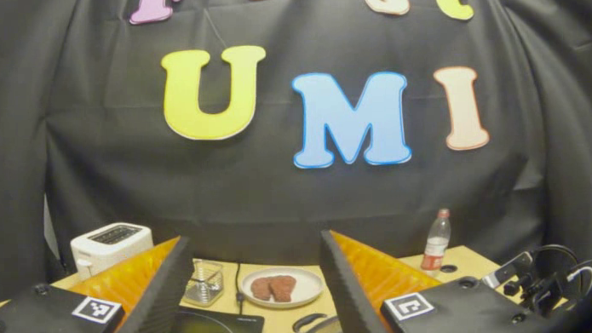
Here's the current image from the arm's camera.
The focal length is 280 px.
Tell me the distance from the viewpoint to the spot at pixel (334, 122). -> 32.6 in.
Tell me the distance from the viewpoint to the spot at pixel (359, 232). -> 32.9 in.
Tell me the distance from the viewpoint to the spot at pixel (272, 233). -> 33.1 in.
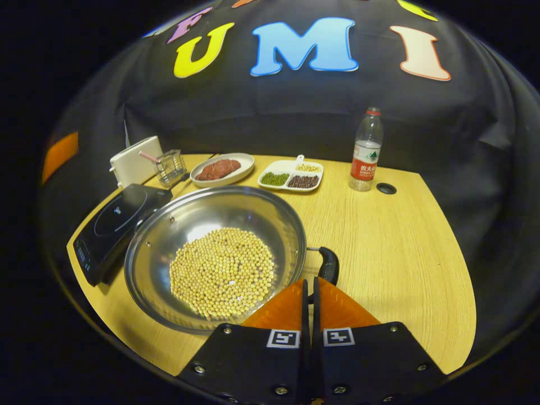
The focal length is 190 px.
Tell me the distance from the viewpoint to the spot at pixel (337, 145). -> 20.1 in.
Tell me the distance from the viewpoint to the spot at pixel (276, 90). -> 18.7 in.
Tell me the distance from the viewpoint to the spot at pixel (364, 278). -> 8.2 in.
